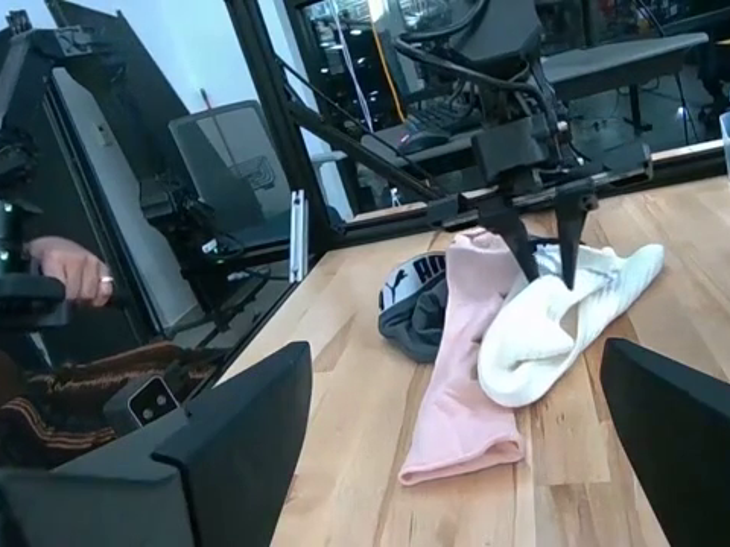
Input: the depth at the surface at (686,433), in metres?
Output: ~0.073 metres.
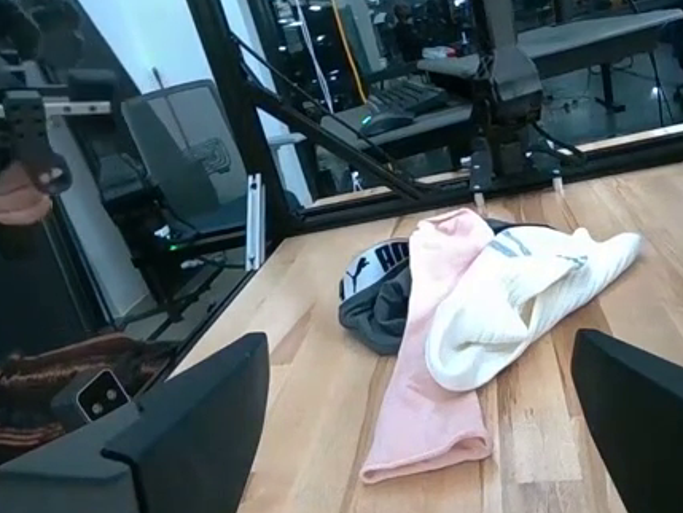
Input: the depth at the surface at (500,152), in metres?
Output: ~0.703 metres.
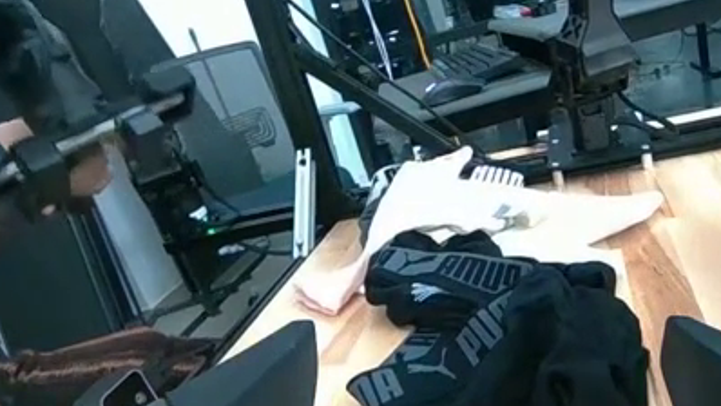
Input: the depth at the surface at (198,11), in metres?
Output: ~2.881 metres.
